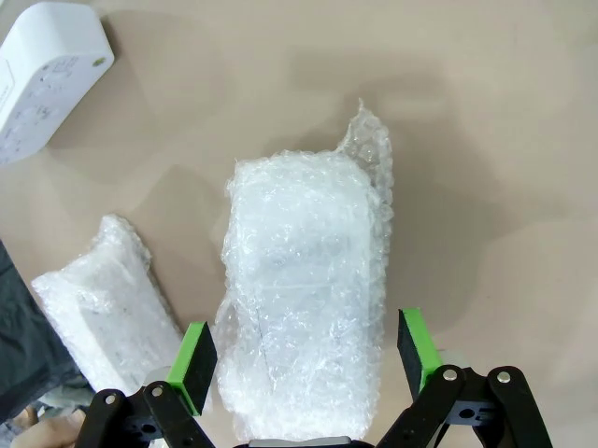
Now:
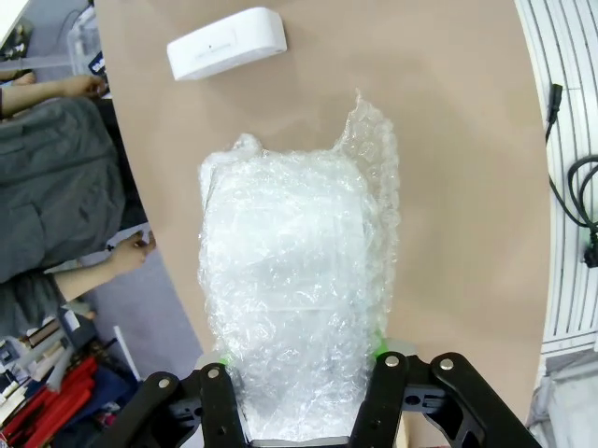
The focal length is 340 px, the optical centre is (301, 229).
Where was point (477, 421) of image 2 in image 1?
on the gripper
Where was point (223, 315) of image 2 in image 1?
moved
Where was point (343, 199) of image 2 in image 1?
moved
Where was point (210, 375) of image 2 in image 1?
on the gripper
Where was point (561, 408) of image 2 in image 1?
out of view
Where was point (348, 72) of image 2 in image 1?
[222, 49]
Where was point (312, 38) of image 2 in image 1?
[150, 20]
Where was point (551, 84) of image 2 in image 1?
out of view
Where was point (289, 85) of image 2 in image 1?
[137, 114]
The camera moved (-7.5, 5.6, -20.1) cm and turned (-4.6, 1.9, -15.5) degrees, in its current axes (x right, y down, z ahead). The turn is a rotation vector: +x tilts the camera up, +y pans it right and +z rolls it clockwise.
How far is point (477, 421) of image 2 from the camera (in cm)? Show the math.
Same point in image 1: it moves with the camera, so can't triangulate
Estimated depth ≈ 7.2 cm
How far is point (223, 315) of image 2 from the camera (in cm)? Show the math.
Same point in image 1: it moved, so can't triangulate
Estimated depth ≈ 10.3 cm
